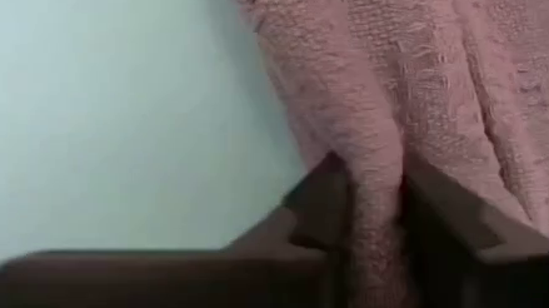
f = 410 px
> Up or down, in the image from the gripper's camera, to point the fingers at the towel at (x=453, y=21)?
up
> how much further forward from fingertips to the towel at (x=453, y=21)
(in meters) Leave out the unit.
0.027
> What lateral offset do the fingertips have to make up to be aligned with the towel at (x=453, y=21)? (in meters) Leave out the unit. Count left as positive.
-0.027
